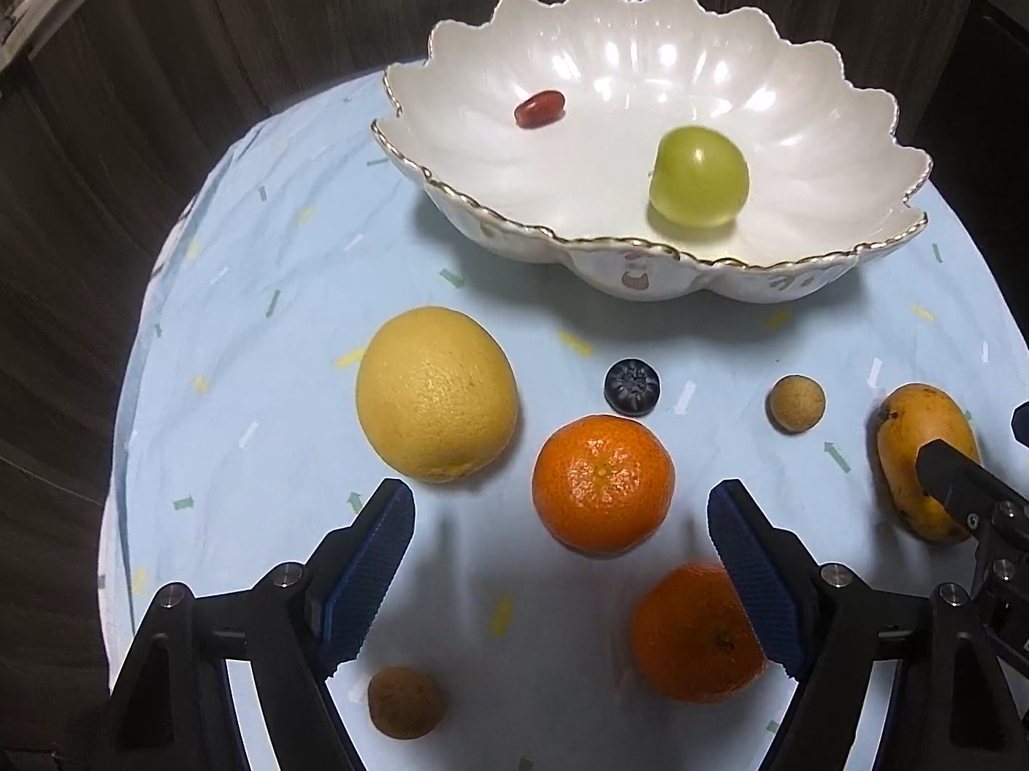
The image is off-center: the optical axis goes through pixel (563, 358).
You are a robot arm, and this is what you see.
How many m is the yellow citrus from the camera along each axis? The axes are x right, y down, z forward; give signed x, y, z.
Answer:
-0.036, 0.008, 0.127
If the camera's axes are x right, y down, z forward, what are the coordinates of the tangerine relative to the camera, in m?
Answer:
0.013, 0.035, 0.129
